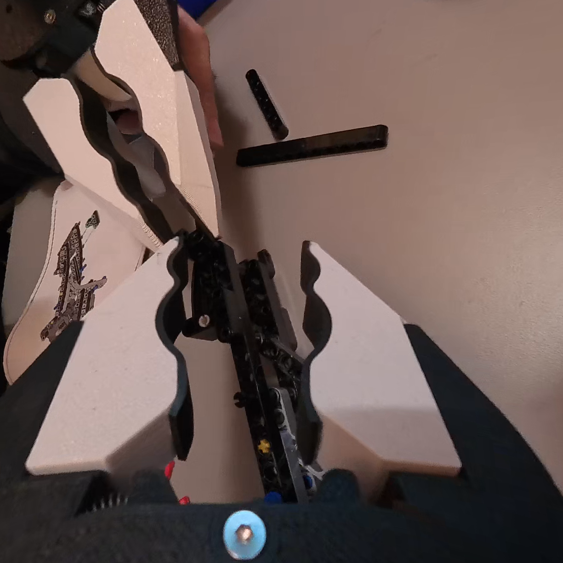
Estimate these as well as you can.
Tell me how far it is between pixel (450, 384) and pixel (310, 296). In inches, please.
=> Somewhere around 1.6 inches.
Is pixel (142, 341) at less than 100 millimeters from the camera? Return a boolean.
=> true
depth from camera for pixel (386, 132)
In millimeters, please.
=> Looks like 179 millimeters.
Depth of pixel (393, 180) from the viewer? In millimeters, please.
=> That's 178 millimeters.
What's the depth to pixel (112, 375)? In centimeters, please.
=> 7.4 centimeters from the camera.
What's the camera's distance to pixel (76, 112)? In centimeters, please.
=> The depth is 14.8 centimeters.
